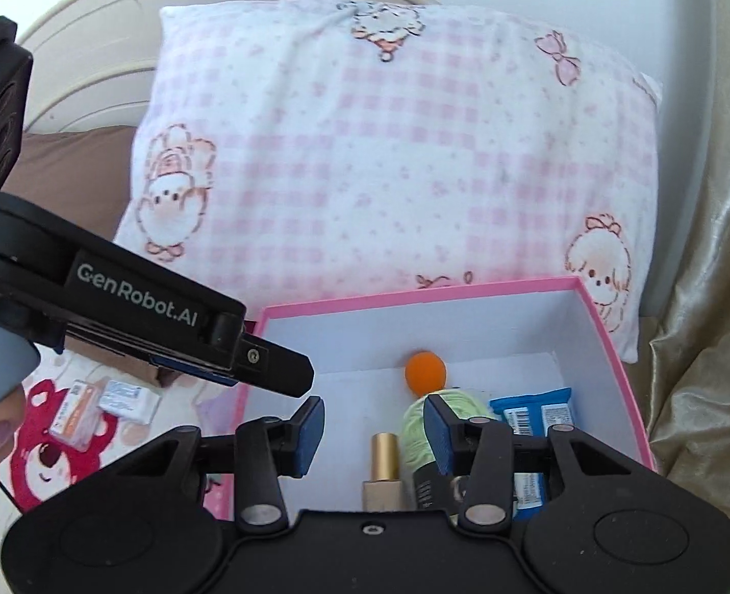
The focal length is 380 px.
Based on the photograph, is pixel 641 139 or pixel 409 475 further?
pixel 641 139

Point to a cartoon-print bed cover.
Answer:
[45, 450]

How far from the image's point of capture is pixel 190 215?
0.352 meters

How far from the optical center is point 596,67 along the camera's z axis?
12.03 inches

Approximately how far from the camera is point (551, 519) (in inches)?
1.96

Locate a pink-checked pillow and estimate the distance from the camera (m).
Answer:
(386, 169), 0.358 m

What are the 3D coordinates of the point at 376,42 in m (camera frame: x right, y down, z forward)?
(0.011, -0.261, 0.326)

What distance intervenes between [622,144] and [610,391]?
27.2 cm

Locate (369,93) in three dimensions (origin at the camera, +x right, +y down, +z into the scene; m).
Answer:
(0.004, -0.203, 0.340)

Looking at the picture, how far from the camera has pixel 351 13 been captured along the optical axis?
1.077ft

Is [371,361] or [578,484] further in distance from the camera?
[371,361]

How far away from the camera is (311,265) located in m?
0.378

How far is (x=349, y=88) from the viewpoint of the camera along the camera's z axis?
0.339 meters

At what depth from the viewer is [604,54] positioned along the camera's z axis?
30.7 cm

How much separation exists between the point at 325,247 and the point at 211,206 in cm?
12.3

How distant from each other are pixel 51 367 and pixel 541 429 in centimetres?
68.4

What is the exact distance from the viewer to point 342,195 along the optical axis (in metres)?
0.368

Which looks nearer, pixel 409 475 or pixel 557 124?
pixel 409 475

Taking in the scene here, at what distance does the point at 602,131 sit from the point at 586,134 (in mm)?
22
